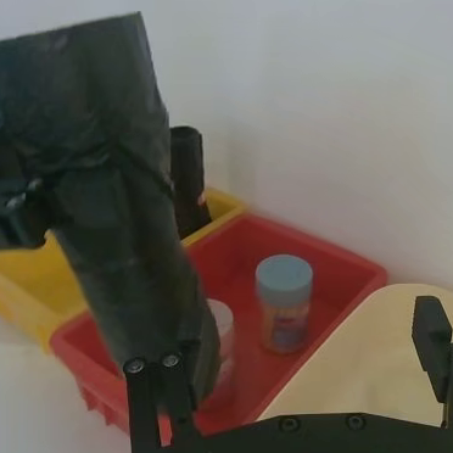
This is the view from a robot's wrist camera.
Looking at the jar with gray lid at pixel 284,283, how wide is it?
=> 4.0 centimeters
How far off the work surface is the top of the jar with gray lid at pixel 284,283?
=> 7.3 centimeters
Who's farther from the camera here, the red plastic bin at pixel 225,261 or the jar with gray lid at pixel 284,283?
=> The red plastic bin
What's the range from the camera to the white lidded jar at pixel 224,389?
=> 38.0 centimeters
